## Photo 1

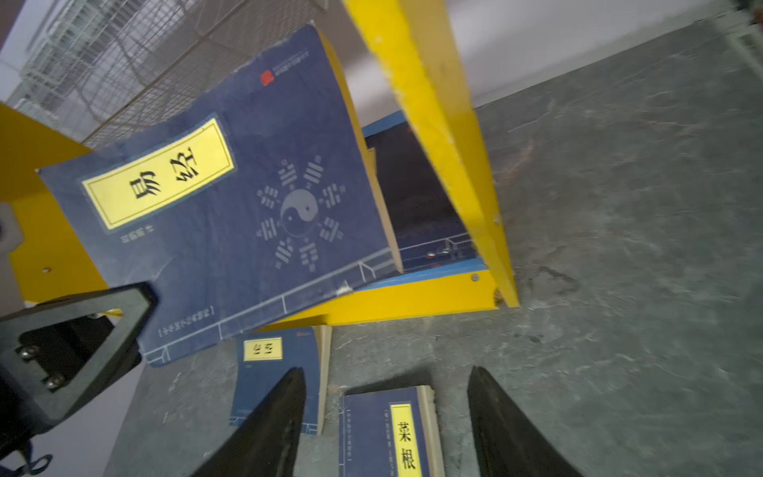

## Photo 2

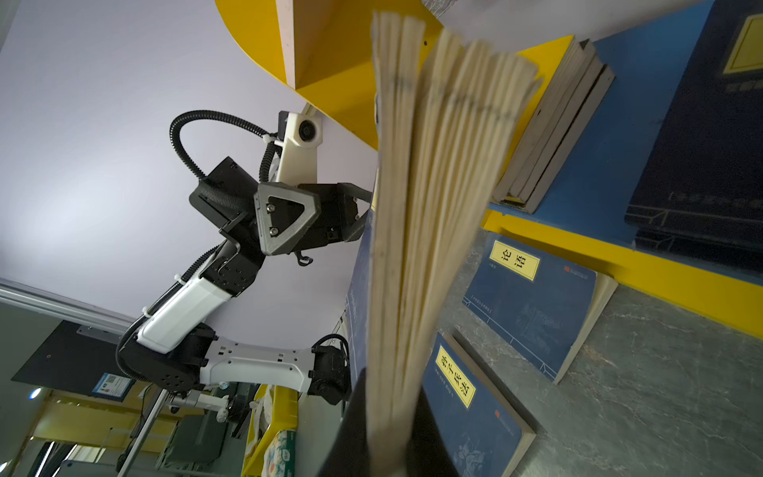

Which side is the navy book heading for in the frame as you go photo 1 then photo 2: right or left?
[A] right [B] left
[A]

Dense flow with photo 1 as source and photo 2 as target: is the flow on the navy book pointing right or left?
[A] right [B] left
[A]

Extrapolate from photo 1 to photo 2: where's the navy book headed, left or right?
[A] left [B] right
[B]

